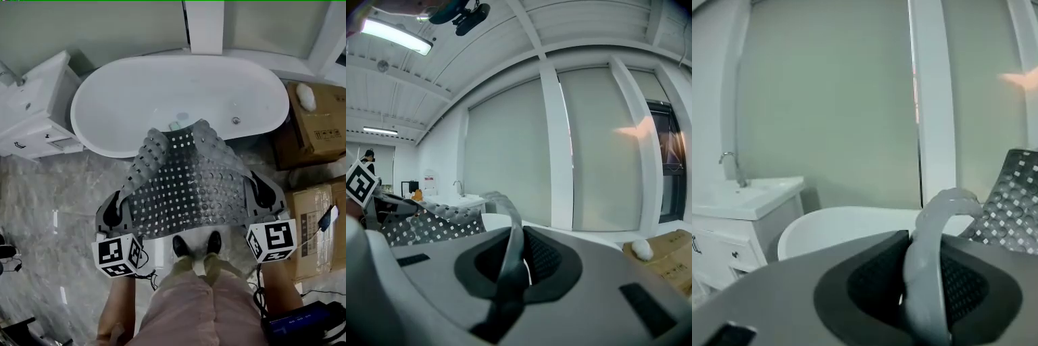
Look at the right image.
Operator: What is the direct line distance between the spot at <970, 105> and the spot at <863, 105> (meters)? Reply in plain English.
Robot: As the crow flies, the spot at <970, 105> to the spot at <863, 105> is 0.817 meters.
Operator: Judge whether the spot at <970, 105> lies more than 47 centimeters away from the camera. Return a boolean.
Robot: true
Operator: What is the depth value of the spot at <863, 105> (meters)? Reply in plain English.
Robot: In this image, the depth of the spot at <863, 105> is roughly 1.152 meters.
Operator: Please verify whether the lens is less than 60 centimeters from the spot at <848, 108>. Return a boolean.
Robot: false
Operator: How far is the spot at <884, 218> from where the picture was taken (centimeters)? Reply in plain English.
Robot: Measured from the camera, the spot at <884, 218> is 106.8 centimeters away.
